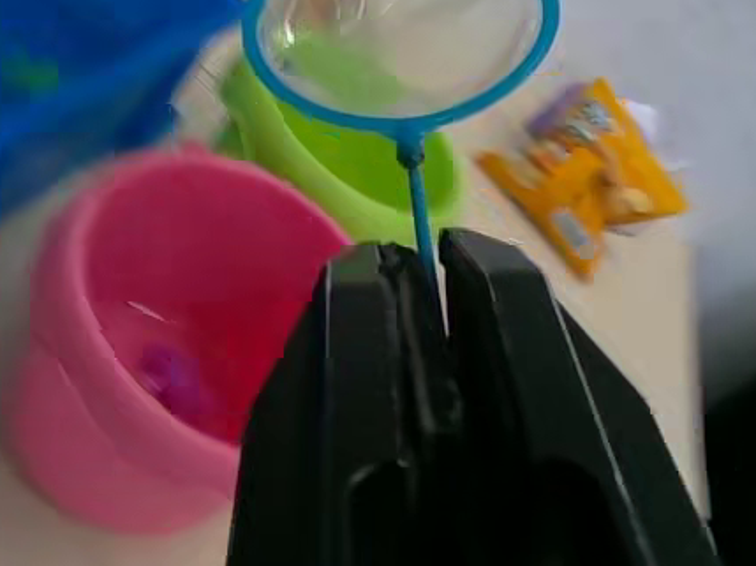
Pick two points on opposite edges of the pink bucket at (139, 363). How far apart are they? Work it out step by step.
Actual size: about 12.7 cm
Edges: (71, 513), (233, 160)
Size in the image = sqrt((233 - 71)^2 + (513 - 160)^2) = 388 px
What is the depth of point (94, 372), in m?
0.175
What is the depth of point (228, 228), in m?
0.242
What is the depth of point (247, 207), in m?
0.237
